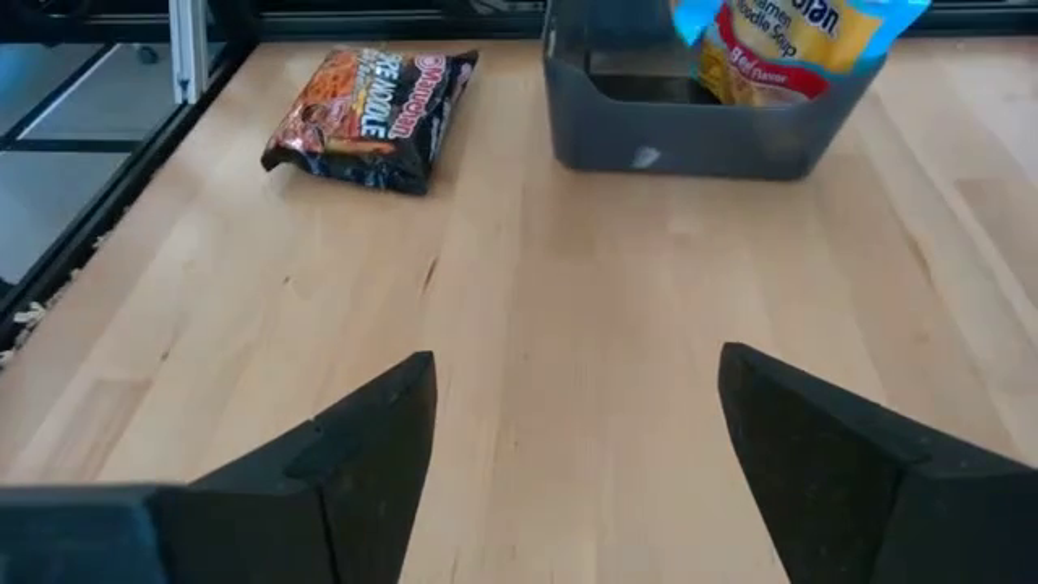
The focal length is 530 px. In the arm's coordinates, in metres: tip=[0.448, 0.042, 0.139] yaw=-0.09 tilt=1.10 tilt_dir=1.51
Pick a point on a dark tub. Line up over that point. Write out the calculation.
Dark tub: pixel (712, 120)
Spot straight below the gripper: (559, 570)
Gap right in the image ≈ 0.106 m
Gap up in the image ≈ 0.232 m
Image right, in the arm's axes = (cos(yaw), sin(yaw)) = (cos(-0.09), sin(-0.09)) = (0.996, -0.090)
Image up, in the arm's axes = (-sin(yaw), cos(yaw)) = (0.090, 0.996)
Move = gap right × image right + gap up × image up = 0.106 × (0.996, -0.090) + 0.232 × (0.090, 0.996) = (0.126, 0.222) m
Goal = tip + move = (0.448, 0.042) + (0.126, 0.222) = (0.574, 0.264) m
Distance to move = √(0.126² + 0.222²) = 0.255 m
Lined up already (within 0.02 m)? 0.255 ≥ 0.02, so no
